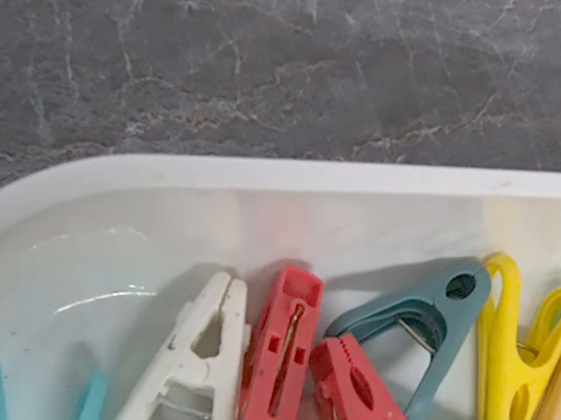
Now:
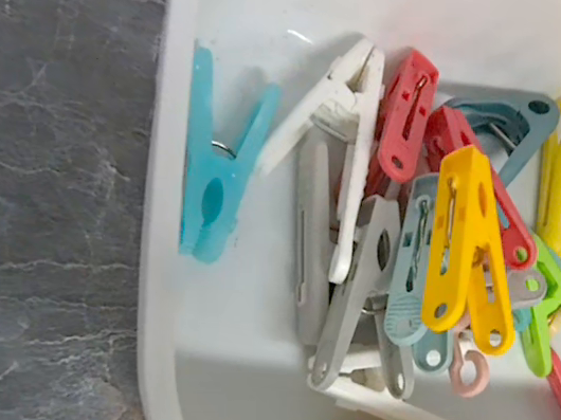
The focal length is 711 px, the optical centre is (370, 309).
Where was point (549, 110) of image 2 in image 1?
[476, 284]
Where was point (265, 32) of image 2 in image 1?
[87, 299]
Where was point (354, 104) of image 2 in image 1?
[205, 375]
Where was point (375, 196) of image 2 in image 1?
out of view
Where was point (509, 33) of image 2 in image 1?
[401, 231]
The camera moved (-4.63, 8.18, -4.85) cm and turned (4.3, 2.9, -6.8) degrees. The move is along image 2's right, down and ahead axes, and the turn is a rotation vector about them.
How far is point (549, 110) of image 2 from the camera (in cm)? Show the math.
Match in image 1: (476, 284)
Lens distortion: small, but non-square pixels can throw off triangulation
Estimated depth ≈ 26.5 cm
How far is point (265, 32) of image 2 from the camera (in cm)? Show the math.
Match in image 1: (87, 299)
Lens distortion: small, but non-square pixels can throw off triangulation
Estimated depth ≈ 21.8 cm
